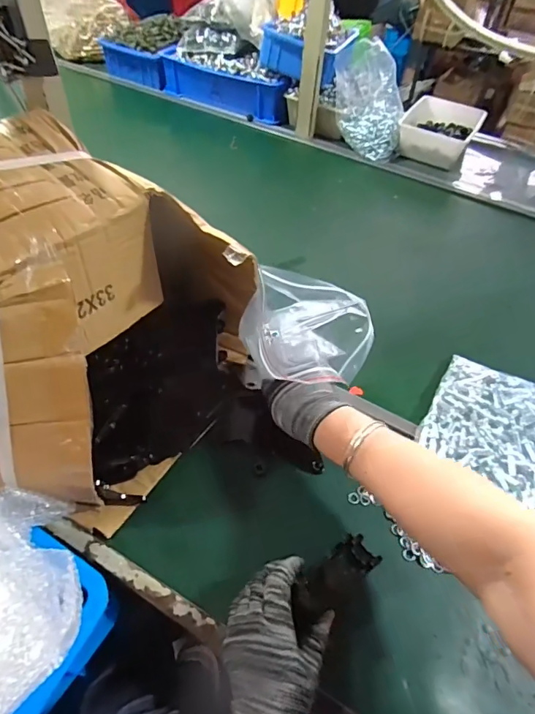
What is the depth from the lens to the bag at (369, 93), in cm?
101.7
